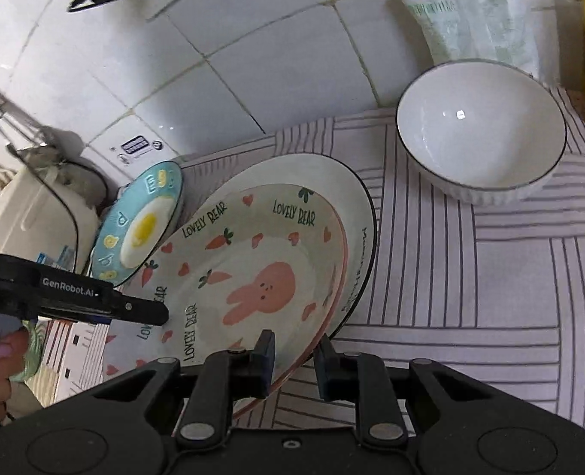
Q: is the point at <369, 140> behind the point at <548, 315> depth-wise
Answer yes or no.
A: yes
